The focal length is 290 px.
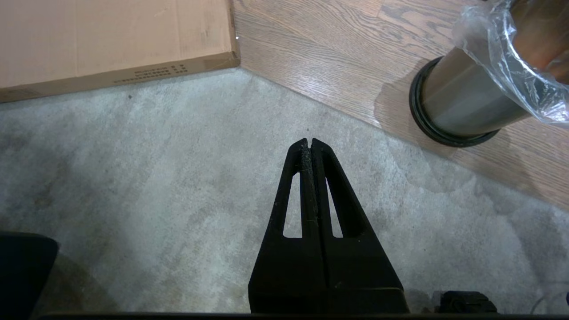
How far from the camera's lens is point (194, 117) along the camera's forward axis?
732 mm

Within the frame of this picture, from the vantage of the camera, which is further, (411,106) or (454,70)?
(411,106)

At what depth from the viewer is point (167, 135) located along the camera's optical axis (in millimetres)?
727

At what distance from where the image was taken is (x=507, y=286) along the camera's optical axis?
2.090 feet

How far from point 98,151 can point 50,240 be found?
232 mm

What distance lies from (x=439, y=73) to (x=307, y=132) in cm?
31.4

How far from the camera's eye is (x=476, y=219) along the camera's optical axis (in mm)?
665

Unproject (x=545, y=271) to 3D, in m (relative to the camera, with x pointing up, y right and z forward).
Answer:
(-0.234, 0.583, 0.640)

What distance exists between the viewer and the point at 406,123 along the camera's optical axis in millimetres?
712

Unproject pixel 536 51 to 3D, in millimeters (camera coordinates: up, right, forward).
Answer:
(215, 473, 535)

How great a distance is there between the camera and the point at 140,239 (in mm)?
693

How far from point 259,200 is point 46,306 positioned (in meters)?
0.561

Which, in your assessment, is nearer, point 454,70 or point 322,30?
point 454,70

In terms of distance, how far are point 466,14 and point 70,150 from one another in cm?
89.6

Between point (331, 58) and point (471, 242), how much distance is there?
55.6 cm

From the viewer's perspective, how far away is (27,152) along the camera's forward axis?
29.32 inches

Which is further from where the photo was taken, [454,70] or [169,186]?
[169,186]

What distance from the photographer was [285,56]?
755 millimetres

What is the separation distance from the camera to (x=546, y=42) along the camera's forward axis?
50.9cm

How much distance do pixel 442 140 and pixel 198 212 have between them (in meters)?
0.606

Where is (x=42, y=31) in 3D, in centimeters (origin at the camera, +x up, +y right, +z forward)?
(32.9, -58.9, 70.3)
